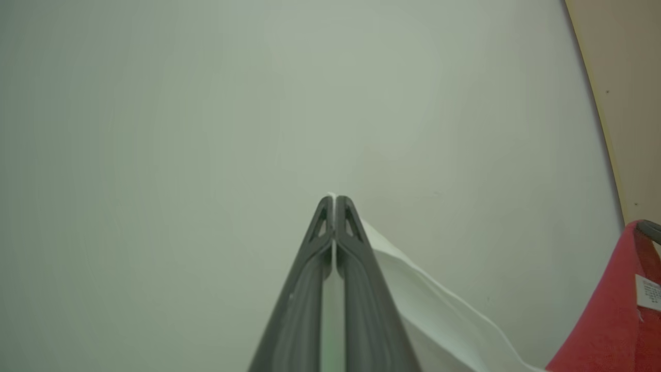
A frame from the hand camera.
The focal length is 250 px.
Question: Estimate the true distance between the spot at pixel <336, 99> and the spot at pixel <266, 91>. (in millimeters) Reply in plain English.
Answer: The distance from the spot at pixel <336, 99> to the spot at pixel <266, 91> is 144 mm.

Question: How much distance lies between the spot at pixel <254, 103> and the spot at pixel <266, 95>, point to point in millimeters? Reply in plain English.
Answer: The distance from the spot at pixel <254, 103> to the spot at pixel <266, 95> is 29 mm.

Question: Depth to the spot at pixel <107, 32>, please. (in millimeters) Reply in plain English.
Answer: The z-distance from the camera to the spot at pixel <107, 32> is 420 mm.

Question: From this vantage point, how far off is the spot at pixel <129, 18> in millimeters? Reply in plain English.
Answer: Along the camera's viewing axis, the spot at pixel <129, 18> is 431 mm out.

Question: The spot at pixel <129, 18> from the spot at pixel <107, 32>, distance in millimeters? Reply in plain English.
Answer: In the real scene, the spot at pixel <129, 18> and the spot at pixel <107, 32> are separated by 46 mm, point to point.

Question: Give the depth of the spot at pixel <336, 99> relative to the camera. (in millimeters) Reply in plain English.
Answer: The spot at pixel <336, 99> sits 526 mm from the camera.

